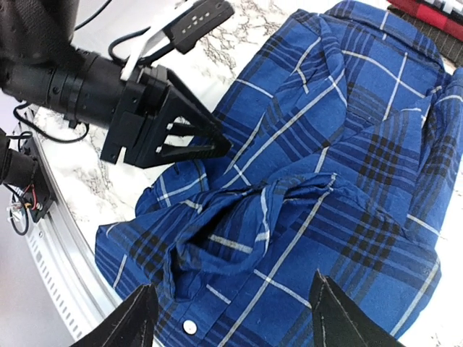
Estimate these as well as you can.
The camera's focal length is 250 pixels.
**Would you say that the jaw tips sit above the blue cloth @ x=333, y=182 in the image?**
No

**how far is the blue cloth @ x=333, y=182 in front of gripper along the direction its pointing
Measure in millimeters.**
101 mm

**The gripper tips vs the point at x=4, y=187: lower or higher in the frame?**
Lower

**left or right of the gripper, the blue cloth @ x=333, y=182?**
Right

